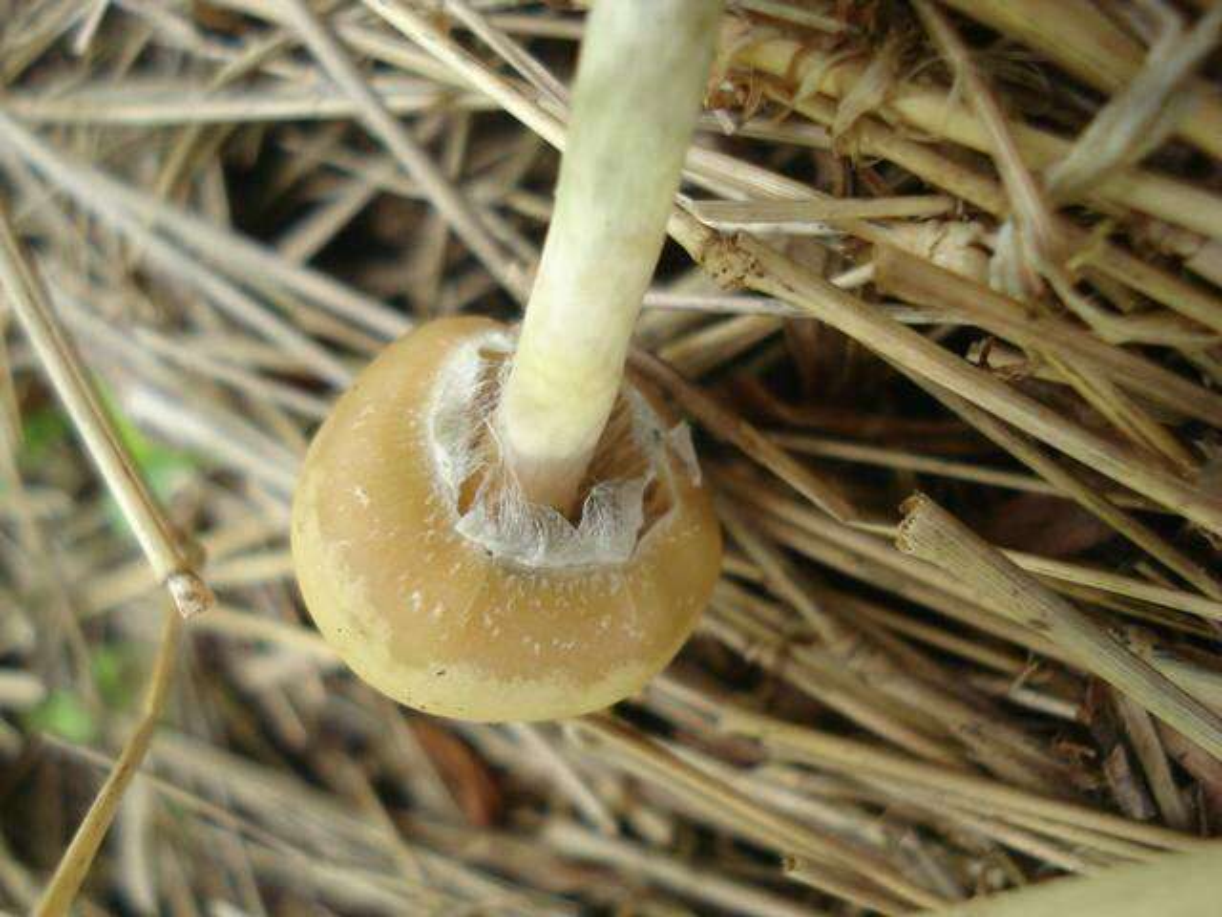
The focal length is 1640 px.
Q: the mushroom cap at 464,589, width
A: The width across the mushroom cap at 464,589 works out to 2.9 centimetres.
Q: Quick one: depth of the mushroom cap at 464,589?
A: From the lens, the mushroom cap at 464,589 is about 11.5 centimetres away.
